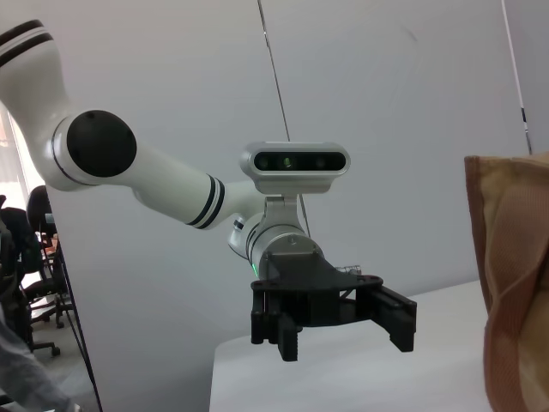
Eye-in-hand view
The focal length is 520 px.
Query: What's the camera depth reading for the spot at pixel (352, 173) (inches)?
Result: 34.3
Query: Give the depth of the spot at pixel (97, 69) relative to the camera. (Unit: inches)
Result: 32.3
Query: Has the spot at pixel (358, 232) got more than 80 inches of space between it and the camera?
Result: Nope.
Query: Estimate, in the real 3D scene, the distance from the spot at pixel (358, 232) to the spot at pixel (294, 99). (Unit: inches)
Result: 9.7
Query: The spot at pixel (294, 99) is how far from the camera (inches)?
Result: 33.7
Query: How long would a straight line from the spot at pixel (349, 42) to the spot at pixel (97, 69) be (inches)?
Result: 16.0
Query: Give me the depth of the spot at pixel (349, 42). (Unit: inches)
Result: 33.9
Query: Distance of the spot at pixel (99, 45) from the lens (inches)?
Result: 32.3
